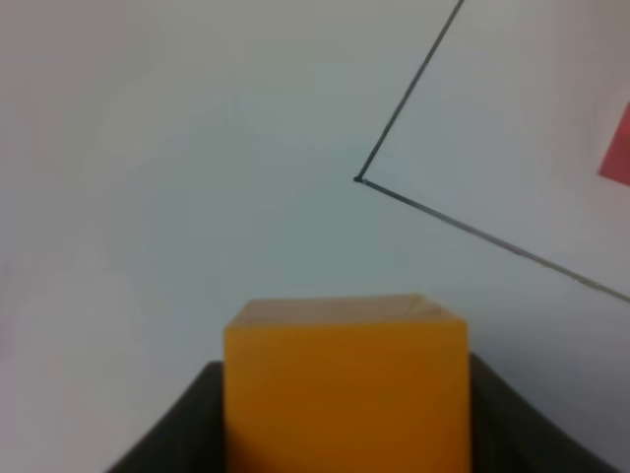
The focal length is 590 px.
Question: In this picture, how far from the camera is the surface at x=593, y=191? [centimetres] Tell me briefly.
Answer: 25.9 cm, roughly.

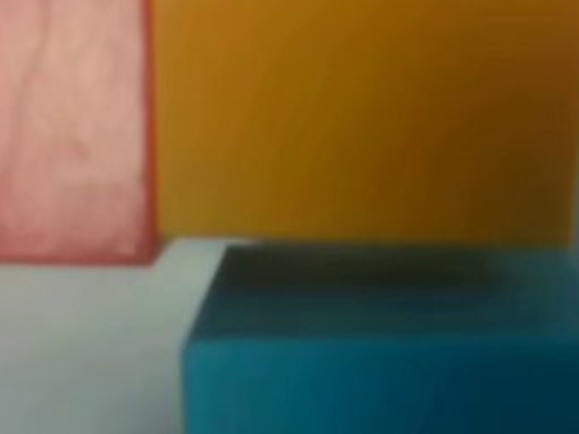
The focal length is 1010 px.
Question: In this picture, how far from the camera is the surface at x=48, y=406? [centimetres] Tell me briefly.
Answer: 13.3 cm, roughly.

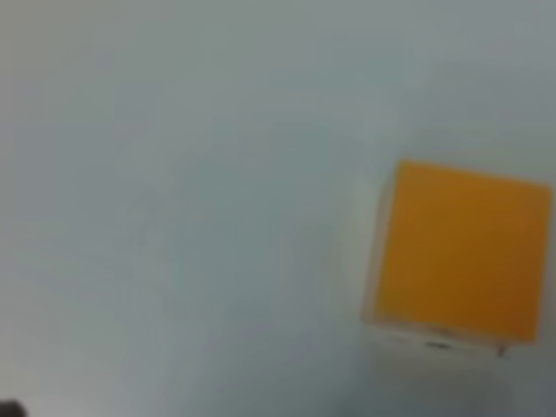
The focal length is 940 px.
Question: In this picture, how far from the camera is the orange cube at x=464, y=252? [centimetres] Tell me briefly.
Answer: 23.1 cm, roughly.

